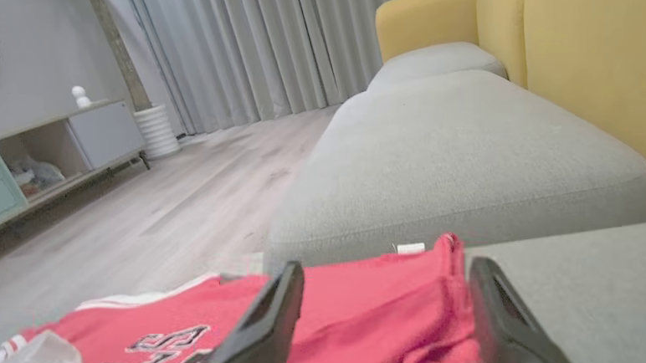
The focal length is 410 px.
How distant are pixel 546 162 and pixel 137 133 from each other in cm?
294.2

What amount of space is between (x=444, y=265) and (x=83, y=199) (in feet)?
9.507

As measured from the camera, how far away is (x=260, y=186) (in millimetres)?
2020

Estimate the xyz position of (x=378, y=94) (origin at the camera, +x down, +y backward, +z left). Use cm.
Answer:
(-25.8, -127.7, -17.0)

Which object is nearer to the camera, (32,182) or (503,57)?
(503,57)

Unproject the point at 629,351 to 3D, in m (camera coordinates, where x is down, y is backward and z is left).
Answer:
(0.088, -0.186, -0.161)

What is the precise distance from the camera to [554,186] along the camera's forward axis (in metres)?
0.481

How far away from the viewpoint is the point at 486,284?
8.9 cm

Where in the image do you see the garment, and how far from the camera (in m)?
(364,324), 0.239 m

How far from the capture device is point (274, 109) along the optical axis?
153.33 inches

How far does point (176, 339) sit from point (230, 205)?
1.567m

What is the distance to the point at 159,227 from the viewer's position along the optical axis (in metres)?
1.857

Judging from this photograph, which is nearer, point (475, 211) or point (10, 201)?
point (475, 211)

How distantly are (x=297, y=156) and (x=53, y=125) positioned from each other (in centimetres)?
138.1

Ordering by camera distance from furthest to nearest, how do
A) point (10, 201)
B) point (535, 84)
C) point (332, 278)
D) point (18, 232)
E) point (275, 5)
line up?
point (275, 5) > point (18, 232) > point (10, 201) > point (535, 84) > point (332, 278)

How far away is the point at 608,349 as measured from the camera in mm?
192

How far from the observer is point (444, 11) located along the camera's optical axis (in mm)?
2522

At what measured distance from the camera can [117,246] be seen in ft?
5.800
